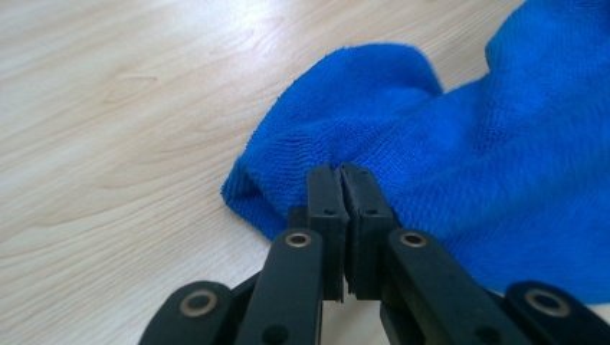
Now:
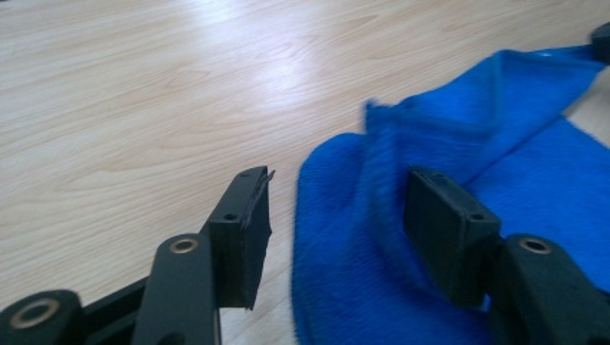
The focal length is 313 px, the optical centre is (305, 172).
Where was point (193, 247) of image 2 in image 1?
on the gripper
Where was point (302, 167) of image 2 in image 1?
moved
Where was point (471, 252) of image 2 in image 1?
on the gripper
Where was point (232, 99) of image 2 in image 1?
[187, 114]
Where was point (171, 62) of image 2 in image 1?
[109, 67]
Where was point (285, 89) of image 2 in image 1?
[249, 95]
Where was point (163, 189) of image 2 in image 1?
[112, 244]
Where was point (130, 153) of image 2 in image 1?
[67, 199]
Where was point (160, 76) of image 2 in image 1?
[96, 89]
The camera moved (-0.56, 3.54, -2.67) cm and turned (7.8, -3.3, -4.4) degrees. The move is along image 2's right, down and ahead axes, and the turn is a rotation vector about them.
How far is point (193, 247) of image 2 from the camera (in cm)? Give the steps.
Same point in image 1: it moves with the camera, so can't triangulate
Estimated depth ≈ 6.6 cm
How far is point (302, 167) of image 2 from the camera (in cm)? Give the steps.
Same point in image 1: it moved, so can't triangulate
Estimated depth ≈ 17.1 cm
